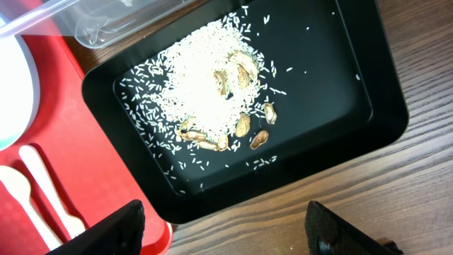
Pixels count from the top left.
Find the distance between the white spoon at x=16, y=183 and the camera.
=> 29.0cm
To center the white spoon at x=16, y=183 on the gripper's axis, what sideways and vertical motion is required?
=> left 26.6cm, then down 11.5cm
